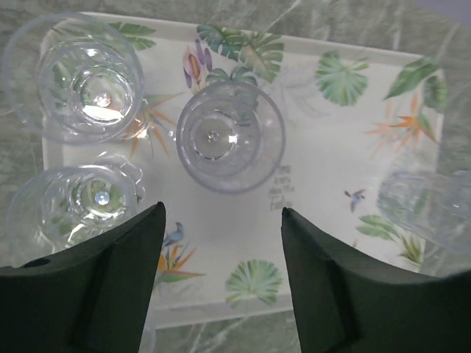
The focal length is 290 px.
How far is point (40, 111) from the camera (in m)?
0.261
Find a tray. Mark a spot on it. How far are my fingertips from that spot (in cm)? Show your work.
Where the fingertips would meet: pixel (223, 212), depth ~ 14.9 cm
Tray: pixel (224, 272), depth ~ 32.9 cm
Forward = object depth - fingertip depth = 32.9 - 14.9 = 18.0 cm
Right of the fingertips ~ -0.5 cm
Down from the fingertips ~ 9.0 cm
Straight-line distance = sqrt(forward**2 + right**2 + down**2) = sqrt(18.0**2 + (-0.5)**2 + 9.0**2) = 20.1 cm
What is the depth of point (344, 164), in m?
0.348
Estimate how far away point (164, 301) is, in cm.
31.7
